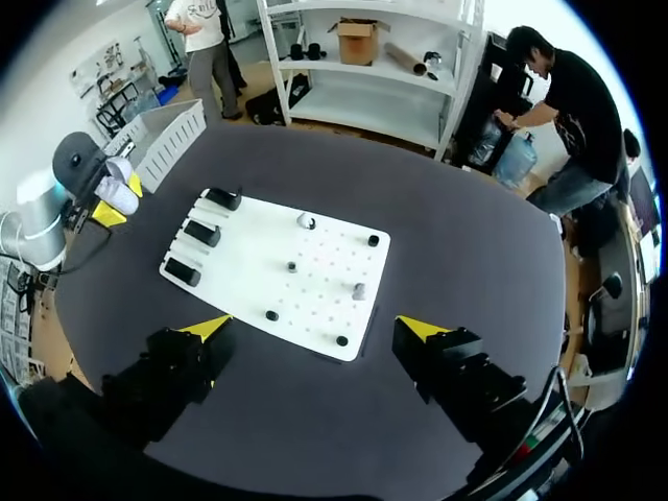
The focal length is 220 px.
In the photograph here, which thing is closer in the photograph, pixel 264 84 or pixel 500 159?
pixel 500 159

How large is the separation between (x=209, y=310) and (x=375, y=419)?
0.237m

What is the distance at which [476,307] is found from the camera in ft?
0.729

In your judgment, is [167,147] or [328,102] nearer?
[167,147]

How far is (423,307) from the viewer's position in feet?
0.758

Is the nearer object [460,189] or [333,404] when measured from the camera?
[333,404]

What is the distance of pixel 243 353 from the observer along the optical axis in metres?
0.222

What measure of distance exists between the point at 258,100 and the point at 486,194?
72.17 inches

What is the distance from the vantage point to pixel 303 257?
26.4 cm

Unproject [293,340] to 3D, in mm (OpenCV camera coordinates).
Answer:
(-30, 106, 223)

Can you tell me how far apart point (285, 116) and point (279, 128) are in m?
1.280

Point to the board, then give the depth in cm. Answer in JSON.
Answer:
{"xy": [251, 256], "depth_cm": 26.9}

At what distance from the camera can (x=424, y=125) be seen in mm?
1230

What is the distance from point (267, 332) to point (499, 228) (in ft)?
1.204

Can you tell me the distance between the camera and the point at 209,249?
0.908 feet

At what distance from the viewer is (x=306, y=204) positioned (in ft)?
0.992

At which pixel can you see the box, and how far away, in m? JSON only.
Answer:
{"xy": [166, 137], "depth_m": 0.328}

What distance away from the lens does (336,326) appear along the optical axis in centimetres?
22.7

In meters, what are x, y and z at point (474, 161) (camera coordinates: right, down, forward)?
(1.024, -0.552, 1.141)
